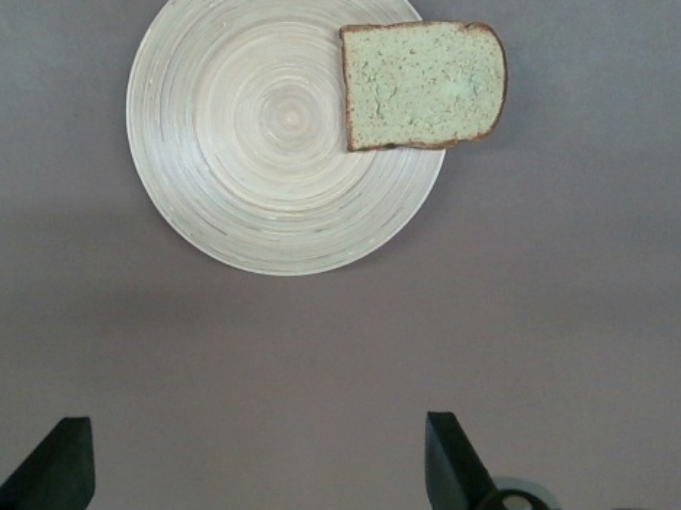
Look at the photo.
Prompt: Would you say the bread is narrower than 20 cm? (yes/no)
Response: yes

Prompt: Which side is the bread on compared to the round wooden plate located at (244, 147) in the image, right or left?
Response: right

